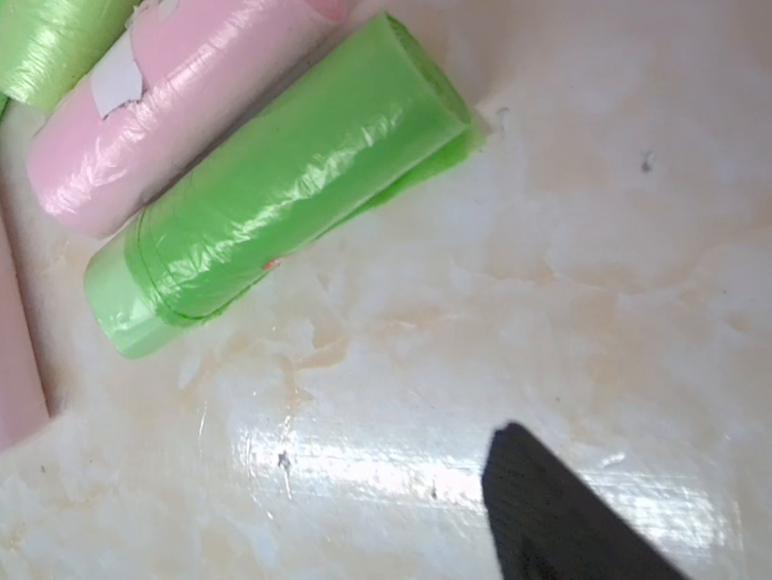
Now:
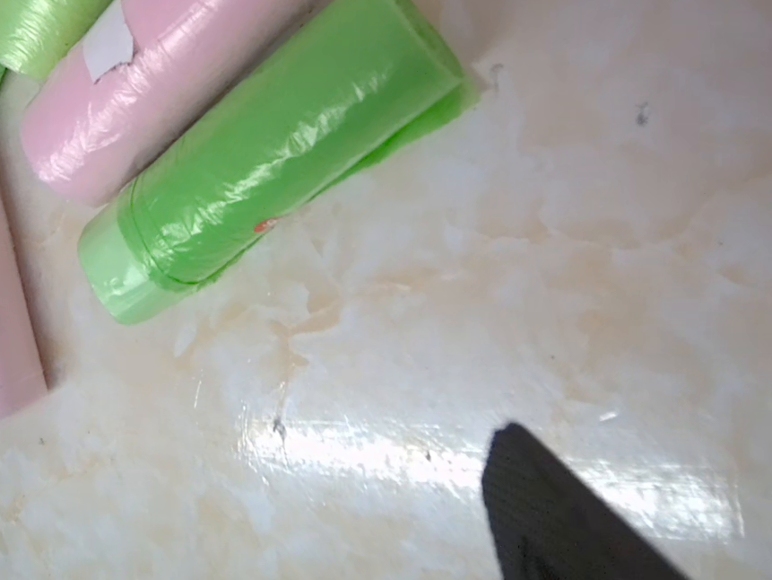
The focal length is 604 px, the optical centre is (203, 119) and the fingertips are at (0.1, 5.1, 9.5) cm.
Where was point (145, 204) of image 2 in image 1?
[153, 240]
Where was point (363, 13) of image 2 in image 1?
[372, 58]
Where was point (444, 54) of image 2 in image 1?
[450, 97]
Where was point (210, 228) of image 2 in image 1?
[217, 266]
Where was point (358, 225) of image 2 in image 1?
[364, 262]
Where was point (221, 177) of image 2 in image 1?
[229, 216]
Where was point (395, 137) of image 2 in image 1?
[403, 179]
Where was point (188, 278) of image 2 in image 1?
[195, 314]
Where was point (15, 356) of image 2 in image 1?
[17, 385]
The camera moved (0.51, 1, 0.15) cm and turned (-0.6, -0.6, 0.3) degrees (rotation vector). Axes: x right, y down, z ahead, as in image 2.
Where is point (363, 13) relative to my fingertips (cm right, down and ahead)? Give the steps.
In image 1: (372, 58)
Lens distortion: small, but non-square pixels can throw off triangulation
Depth ≈ 17.4 cm
Right of the camera ≈ 4.6 cm
Down from the camera ≈ -2.8 cm
From the fingertips = (right, down, depth) − fingertips = (4.6, -2.8, 17.4) − (0.1, 5.1, 9.5) = (4.5, -7.9, 7.9) cm
Between the fingers? no
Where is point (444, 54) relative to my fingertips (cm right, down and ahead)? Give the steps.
In image 1: (450, 97)
Lens distortion: small
Without the rotation = (450, 97) rotated by (0.6, 0.6, -0.3) degrees = (457, 89)
Disparity in y = 89 − 54 = 35 px
Pixels from centre = 89 − 119 = -30 px
Depth = (focal length × move down − pixels from centre × move ahead) ÷ disparity = (604 × 1 − (-30) × 0.15) ÷ 35 = (604 − (-4.5)) ÷ 35 = 608.5 ÷ 35 = 17.4 cm
Right of the camera ≈ 6.9 cm
Down from the camera ≈ -1.7 cm
From the fingertips = (right, down, depth) − fingertips = (6.9, -1.7, 17.4) − (0.1, 5.1, 9.5) = (6.8, -6.8, 7.9) cm
Between the fingers? no
